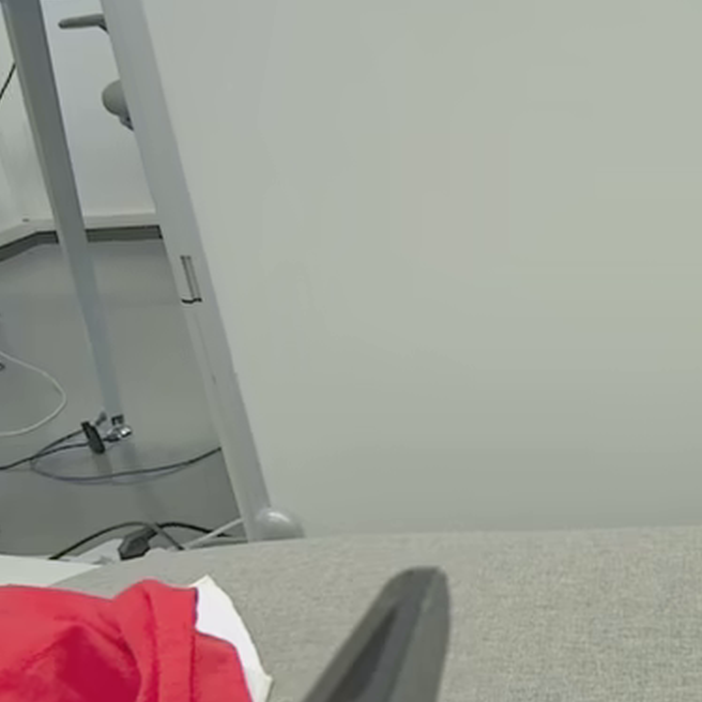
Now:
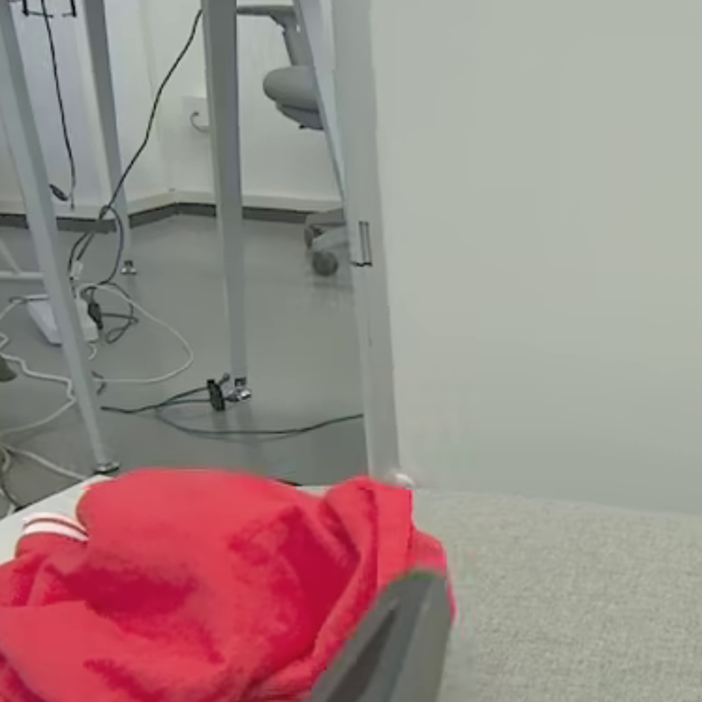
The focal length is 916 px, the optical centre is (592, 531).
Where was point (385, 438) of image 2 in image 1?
[251, 478]
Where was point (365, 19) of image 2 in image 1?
[146, 44]
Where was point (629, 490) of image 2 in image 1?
[510, 497]
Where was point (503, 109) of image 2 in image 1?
[311, 123]
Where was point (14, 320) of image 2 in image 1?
out of view
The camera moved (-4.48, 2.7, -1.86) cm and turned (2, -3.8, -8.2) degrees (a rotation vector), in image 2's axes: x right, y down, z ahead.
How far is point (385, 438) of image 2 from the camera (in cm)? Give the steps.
Same point in image 1: (251, 478)
Lens distortion: small
Corrected for the turn = (251, 478) rotated by (-2, 3.8, 8.2) degrees = (328, 468)
Disparity in x = 328 - 385 = -57 px
Pixels from centre = 328 - 592 = -264 px
Depth = (focal length · move right - pixels from centre · move ahead) / disparity = (916 · (-4.48) - (-264) · (-1.86)) / (-57) = (-4103.68 - 491.04) / (-57) = -4594.72 / (-57) = 80.6 cm
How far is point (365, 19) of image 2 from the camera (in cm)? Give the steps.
Same point in image 1: (146, 44)
Lens distortion: too large to triangulate
Estimated depth ≈ 63.8 cm
